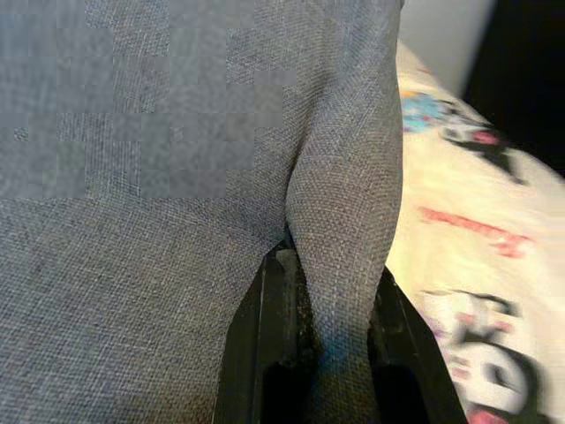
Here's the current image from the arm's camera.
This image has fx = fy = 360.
Prompt: I'd like the distance from the camera to the spot at (160, 257).
A. 6.2cm
B. 2.7cm
C. 4.1cm
D. 9.5cm
Response: D

Prompt: The spot at (237, 195) is it farther from camera than the spot at (409, 318)?
A. No
B. Yes
Response: B

Prompt: Say which is nearer to the lens: the spot at (67, 172) or the spot at (162, 407).
A. the spot at (67, 172)
B. the spot at (162, 407)
Response: B

Prompt: How far does the spot at (38, 210) lie from the point of view of this shot?
A. 9.4cm
B. 4.7cm
Response: A

Prompt: How much distance separates the camera from the spot at (140, 323)?
A. 8.3cm
B. 3.9cm
C. 1.9cm
Response: A

